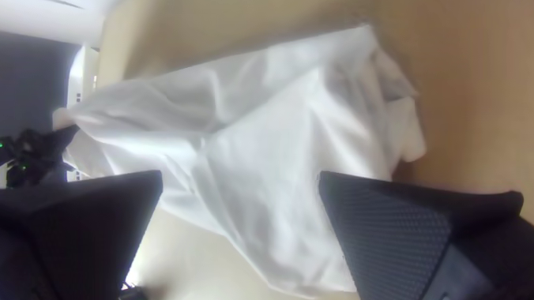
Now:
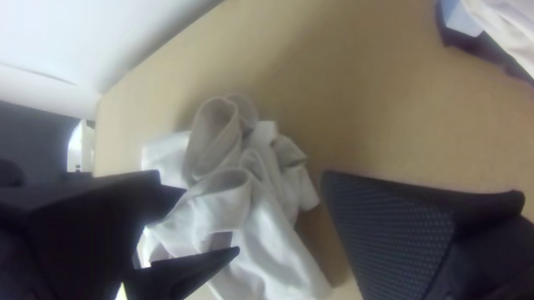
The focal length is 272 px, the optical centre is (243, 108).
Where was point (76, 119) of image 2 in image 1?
[78, 45]
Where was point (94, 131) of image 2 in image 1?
[98, 54]
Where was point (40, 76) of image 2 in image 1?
[41, 0]
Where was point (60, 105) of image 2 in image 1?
[62, 31]
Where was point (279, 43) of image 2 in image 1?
out of view
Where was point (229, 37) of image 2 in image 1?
out of view
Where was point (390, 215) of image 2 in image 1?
on the gripper
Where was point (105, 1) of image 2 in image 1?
out of view
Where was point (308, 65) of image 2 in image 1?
out of view
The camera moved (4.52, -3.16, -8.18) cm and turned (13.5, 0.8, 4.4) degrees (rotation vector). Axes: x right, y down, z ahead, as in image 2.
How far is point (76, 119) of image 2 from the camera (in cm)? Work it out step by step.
Match in image 1: (78, 45)
Lens distortion: too large to triangulate
Estimated depth ~ 155.8 cm
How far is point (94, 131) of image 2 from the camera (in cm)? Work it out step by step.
Match in image 1: (98, 54)
Lens distortion: too large to triangulate
Estimated depth ~ 75.4 cm
